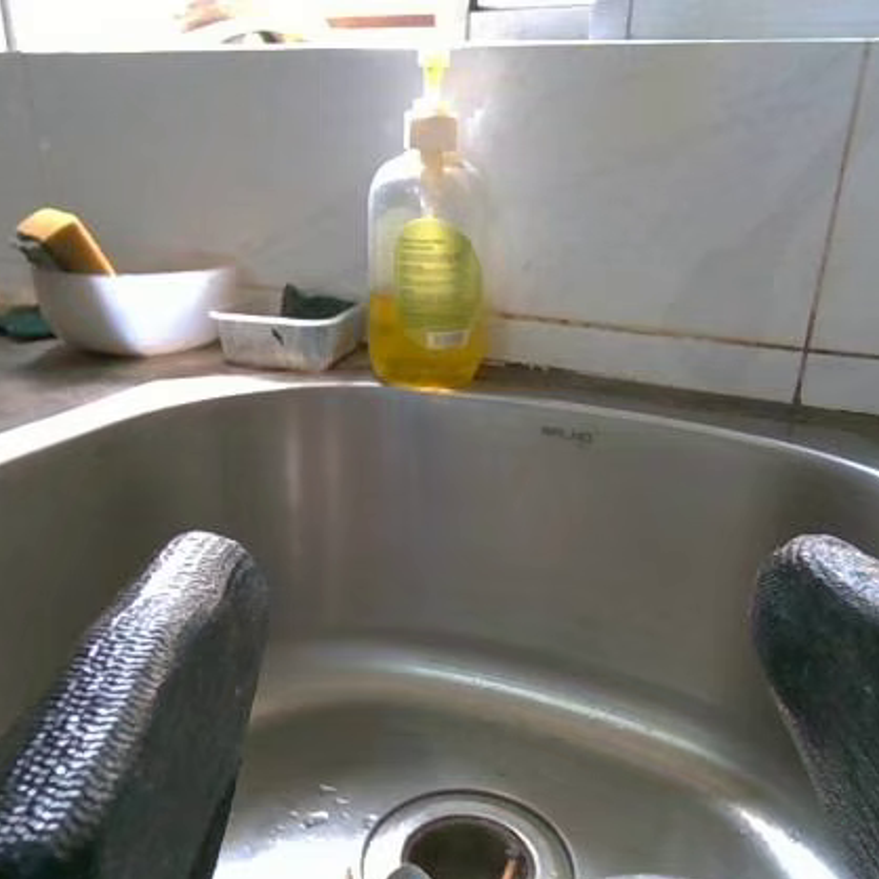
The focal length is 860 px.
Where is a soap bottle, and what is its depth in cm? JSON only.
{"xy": [425, 198], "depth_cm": 48.5}
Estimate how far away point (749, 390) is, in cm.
50.7
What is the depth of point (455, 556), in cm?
54.1
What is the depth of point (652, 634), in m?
0.502
